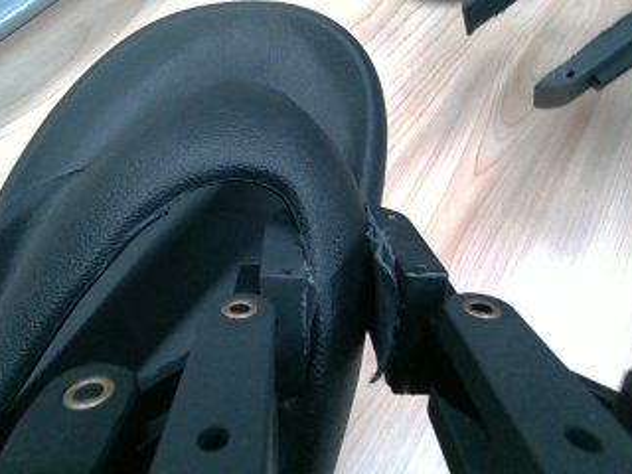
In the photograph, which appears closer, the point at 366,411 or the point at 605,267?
the point at 366,411

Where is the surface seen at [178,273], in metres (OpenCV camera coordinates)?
(-0.037, 0.010, 0.112)

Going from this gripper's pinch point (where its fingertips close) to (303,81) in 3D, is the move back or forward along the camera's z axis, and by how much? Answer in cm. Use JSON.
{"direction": "forward", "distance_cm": 2.4}

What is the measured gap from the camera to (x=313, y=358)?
7.8cm

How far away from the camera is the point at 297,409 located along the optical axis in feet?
0.256

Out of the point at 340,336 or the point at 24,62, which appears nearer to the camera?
the point at 340,336

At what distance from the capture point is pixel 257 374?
0.185 feet

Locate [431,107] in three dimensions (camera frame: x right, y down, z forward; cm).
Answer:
(7.0, -7.9, 26.5)

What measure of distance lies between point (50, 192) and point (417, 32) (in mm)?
256

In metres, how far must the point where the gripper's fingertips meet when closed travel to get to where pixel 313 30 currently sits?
0.084

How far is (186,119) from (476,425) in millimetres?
73

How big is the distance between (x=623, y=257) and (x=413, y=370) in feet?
0.787

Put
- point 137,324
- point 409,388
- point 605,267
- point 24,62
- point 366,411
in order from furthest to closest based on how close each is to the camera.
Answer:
point 605,267 > point 24,62 > point 366,411 > point 137,324 > point 409,388

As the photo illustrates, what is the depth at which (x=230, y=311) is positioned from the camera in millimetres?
70

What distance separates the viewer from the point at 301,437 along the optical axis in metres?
0.079

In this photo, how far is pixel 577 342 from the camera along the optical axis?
0.228 meters

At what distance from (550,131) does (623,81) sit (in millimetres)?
91

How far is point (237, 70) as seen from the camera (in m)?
0.145

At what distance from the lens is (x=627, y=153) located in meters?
0.291

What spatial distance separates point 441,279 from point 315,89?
0.279ft

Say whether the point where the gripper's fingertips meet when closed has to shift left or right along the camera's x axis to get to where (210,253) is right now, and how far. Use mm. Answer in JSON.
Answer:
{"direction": "left", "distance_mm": 32}

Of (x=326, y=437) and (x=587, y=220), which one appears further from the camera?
(x=587, y=220)

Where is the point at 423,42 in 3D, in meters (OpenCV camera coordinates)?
(0.070, -0.128, 0.284)

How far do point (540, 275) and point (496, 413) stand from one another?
20.9 centimetres

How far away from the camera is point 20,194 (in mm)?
109

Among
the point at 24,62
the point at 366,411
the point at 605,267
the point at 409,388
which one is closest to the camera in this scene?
the point at 409,388

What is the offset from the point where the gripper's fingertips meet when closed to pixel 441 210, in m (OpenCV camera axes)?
(0.065, -0.021, 0.125)
